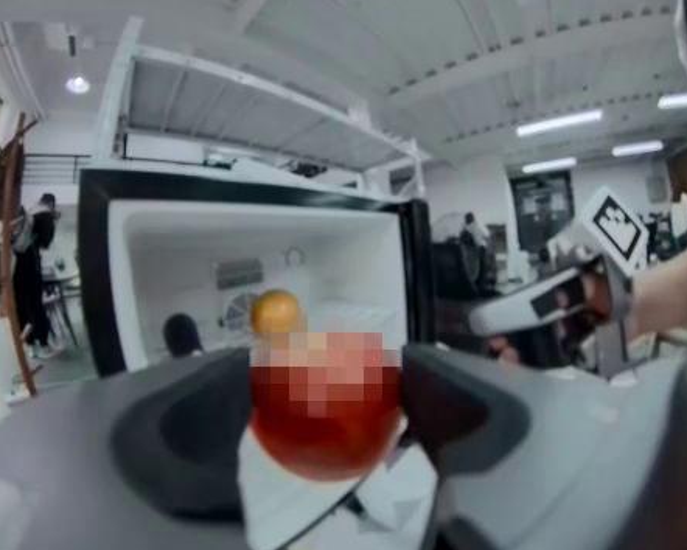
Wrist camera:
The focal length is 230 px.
- The spot at <443, 227>: less than 1.3 meters from camera?
- no
- Please report the distance between the lens and the spot at <516, 70>.
- 1.65 meters
- 0.2 meters — is the spot at <292, 398> closer than that to the camera?
- yes
- Which one's nearer, the spot at <490, 201> or the spot at <271, 76>?
- the spot at <271, 76>
- Tell me how far into the scene the spot at <251, 90> sits, measured from the camera.
- 0.72 meters
- How far apart, point to point, are the spot at <467, 120> and the spot at <516, 70>?
- 1.24 meters
- From the camera, how far is the spot at <467, 120>?
- 2.87 meters
